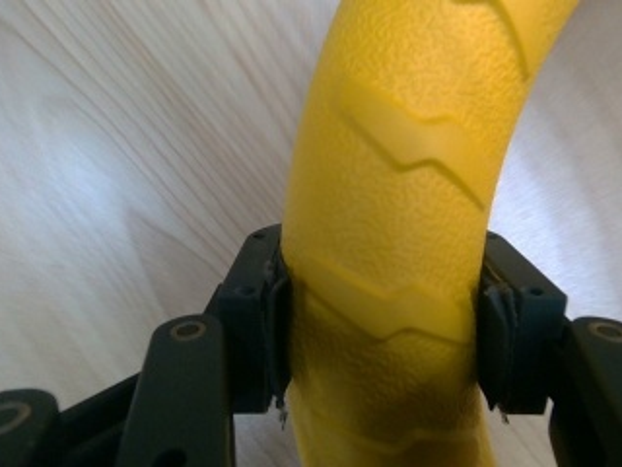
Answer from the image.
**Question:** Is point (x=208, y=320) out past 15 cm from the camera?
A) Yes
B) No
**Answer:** B) No

